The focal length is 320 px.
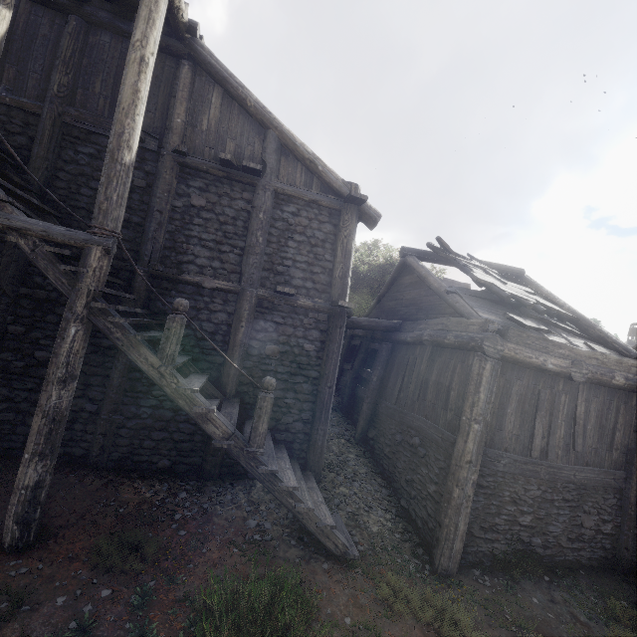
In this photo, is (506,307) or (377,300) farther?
(377,300)

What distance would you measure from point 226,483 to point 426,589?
477cm

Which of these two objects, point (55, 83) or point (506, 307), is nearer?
point (55, 83)

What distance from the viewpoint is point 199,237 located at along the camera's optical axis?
26.2ft

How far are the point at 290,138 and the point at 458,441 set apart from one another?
8.55 m

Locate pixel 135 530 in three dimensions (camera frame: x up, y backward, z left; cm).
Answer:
(-377, -568, 326)

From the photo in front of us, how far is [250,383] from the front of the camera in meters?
8.12

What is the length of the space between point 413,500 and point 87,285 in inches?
335

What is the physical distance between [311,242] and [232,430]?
5.16 meters

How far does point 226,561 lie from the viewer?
18.8ft

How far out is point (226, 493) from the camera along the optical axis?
7418 mm

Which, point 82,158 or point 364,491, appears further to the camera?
point 364,491

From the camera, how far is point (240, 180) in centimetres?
820

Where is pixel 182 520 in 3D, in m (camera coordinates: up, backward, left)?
(-4.05, -6.40, 2.73)

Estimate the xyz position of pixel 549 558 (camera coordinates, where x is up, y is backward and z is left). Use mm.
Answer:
(-5637, -7469, -5427)

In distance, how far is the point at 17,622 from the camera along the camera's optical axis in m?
4.04

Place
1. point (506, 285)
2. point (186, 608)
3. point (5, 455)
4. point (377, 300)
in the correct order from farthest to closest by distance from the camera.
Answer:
point (377, 300)
point (506, 285)
point (5, 455)
point (186, 608)

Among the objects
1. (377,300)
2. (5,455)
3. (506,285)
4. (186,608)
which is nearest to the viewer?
(186,608)

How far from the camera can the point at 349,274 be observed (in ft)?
28.7

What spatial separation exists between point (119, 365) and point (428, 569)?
26.2 ft

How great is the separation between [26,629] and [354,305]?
7.51 metres

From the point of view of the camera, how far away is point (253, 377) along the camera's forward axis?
813 cm

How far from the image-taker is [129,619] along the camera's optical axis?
4398 mm
